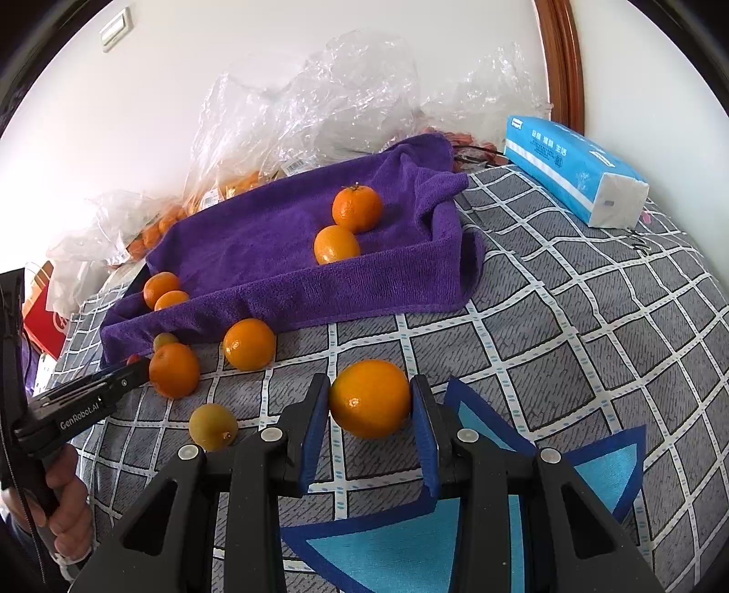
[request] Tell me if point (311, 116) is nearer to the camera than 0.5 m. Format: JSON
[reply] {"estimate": true}
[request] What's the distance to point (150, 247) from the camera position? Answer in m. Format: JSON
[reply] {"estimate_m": 0.382}
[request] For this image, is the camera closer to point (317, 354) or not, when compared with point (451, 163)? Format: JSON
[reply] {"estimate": true}
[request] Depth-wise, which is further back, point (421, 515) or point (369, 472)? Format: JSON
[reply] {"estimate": "point (369, 472)"}
